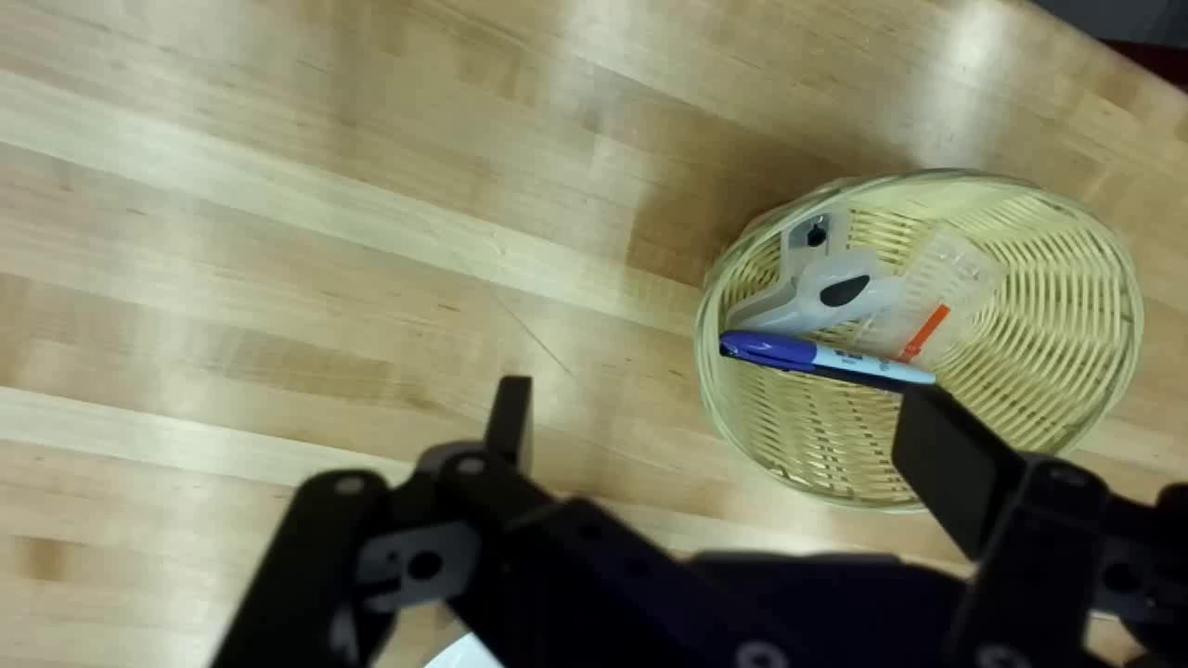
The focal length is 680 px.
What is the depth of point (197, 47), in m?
0.252
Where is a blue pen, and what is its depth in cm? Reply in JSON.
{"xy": [777, 351], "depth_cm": 32.2}
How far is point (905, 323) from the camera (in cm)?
36.4
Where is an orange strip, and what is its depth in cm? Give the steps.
Position in the image: (913, 346)
Edges: (902, 361), (947, 307)
Size in the image = √((947 - 902)² + (361 - 307)²) = 70 px
True size ≈ 3.6 cm
Distance from the camera = focal length × true size / size in the image = 680 × 3.6 / 70 = 35.0 cm
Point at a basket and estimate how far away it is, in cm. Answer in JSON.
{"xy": [1037, 372], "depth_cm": 36.9}
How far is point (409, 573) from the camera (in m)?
0.111
